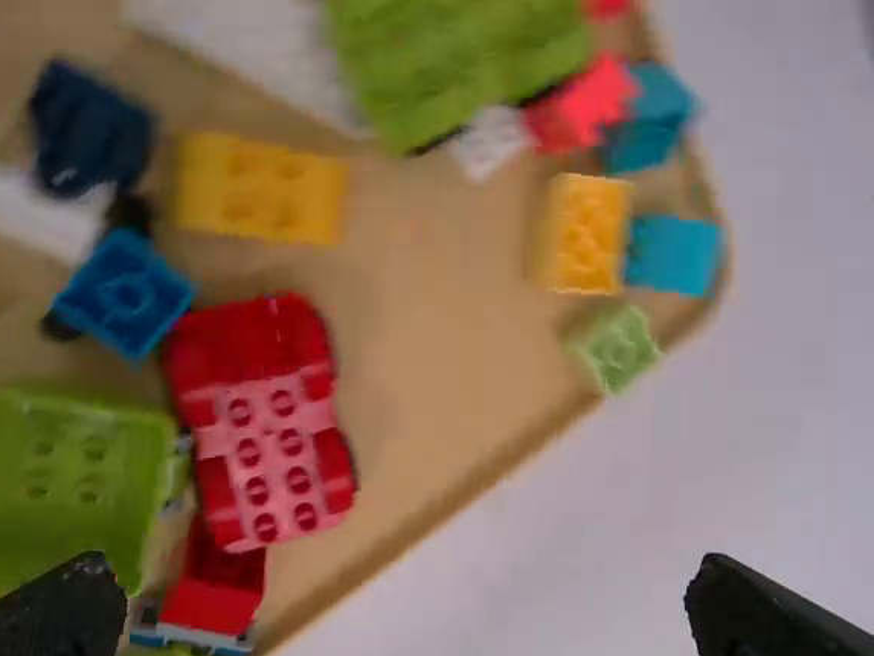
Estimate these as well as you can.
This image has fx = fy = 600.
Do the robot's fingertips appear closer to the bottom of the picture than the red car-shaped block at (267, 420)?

Yes

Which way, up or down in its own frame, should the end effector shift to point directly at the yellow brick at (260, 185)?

up

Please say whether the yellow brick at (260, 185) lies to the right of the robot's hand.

No

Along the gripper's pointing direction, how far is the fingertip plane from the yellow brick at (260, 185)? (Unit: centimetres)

14.8

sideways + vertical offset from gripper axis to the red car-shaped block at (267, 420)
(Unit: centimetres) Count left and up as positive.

4.9, -4.0

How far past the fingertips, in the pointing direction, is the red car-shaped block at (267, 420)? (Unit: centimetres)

11.9

